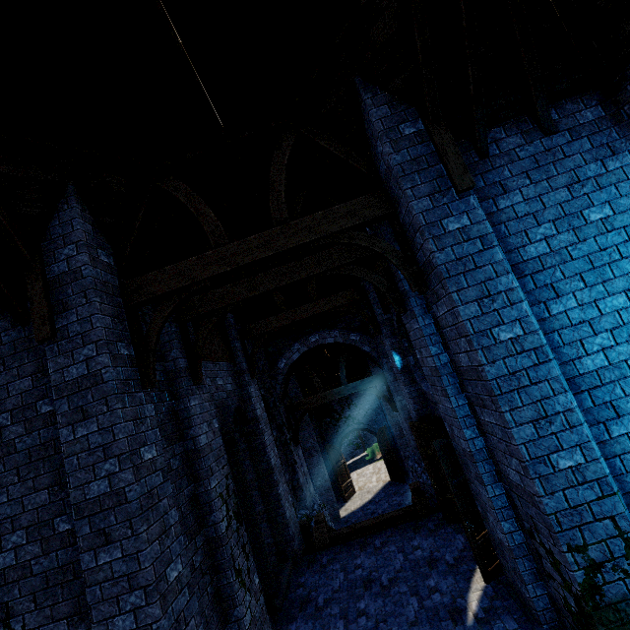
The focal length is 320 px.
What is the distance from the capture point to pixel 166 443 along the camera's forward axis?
5238 millimetres

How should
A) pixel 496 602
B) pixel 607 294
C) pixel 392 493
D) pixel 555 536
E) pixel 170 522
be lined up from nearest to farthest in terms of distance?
1. pixel 555 536
2. pixel 607 294
3. pixel 170 522
4. pixel 496 602
5. pixel 392 493

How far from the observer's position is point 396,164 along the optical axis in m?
4.23

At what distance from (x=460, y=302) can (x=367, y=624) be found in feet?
21.0

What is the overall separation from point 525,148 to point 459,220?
162 centimetres

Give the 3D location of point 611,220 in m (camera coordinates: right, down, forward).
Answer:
(3.89, -1.23, 4.13)

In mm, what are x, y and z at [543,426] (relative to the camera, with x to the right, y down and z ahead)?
(2564, 1252, 3529)

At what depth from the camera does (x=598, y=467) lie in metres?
3.41

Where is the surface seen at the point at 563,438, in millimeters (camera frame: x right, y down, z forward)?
(2756, 1370, 3492)

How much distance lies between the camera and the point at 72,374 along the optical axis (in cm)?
413

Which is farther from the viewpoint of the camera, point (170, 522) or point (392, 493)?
point (392, 493)

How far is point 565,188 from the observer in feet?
14.0

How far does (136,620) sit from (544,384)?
536 cm

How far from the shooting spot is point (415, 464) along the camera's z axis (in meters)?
12.0

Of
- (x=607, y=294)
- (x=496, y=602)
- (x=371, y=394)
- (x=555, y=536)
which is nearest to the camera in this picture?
(x=555, y=536)

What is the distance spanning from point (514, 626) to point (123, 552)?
19.5 ft

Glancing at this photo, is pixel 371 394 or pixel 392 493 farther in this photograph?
pixel 371 394

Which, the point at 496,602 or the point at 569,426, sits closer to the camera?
the point at 569,426

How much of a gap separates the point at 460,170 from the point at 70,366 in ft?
18.6

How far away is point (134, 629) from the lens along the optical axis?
3.55 metres

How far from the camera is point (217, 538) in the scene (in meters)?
5.40

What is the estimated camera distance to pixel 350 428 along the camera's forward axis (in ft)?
68.3

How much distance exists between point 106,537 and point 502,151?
7155 mm
